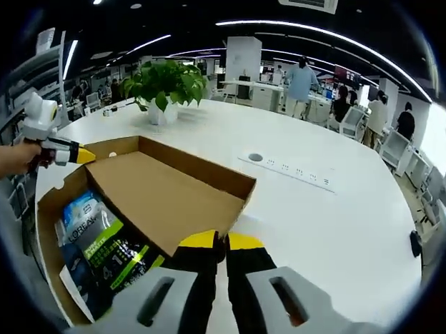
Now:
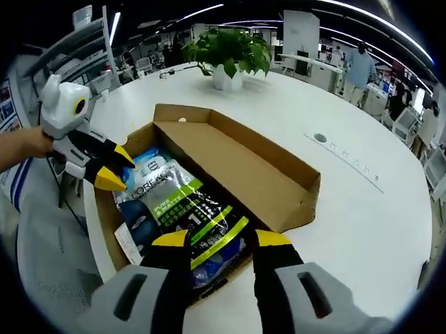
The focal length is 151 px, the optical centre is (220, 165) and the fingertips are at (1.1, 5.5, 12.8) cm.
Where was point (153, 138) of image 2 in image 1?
[87, 181]
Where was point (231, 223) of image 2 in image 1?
[149, 261]
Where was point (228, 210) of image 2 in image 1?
[145, 249]
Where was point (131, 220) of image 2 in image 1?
[69, 262]
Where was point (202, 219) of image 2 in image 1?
[123, 259]
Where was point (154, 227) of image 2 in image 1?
[87, 268]
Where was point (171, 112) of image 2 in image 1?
[100, 149]
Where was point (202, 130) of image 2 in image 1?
[132, 160]
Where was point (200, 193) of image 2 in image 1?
[121, 233]
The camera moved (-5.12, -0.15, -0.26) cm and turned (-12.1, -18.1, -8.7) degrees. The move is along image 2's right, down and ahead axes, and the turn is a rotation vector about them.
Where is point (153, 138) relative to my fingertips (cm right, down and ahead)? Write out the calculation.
Same point in image 1: (87, 181)
Lens distortion: too large to triangulate
Depth ≈ 29.4 cm
Right of the camera ≈ -14.4 cm
Down from the camera ≈ -5.7 cm
Offset = (right, down, depth) − fingertips = (-14.4, -5.7, 29.4) − (1.1, 5.5, 12.8) = (-15.5, -11.2, 16.6) cm
Between the fingers? no
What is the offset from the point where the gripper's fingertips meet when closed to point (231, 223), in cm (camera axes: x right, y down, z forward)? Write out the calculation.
Same point in image 1: (149, 261)
Lens distortion: too large to triangulate
Depth ≈ 14.9 cm
Right of the camera ≈ 1.1 cm
Down from the camera ≈ 6.0 cm
Offset = (right, down, depth) − fingertips = (1.1, 6.0, 14.9) − (1.1, 5.5, 12.8) = (0.0, 0.5, 2.1) cm
Between the fingers? no
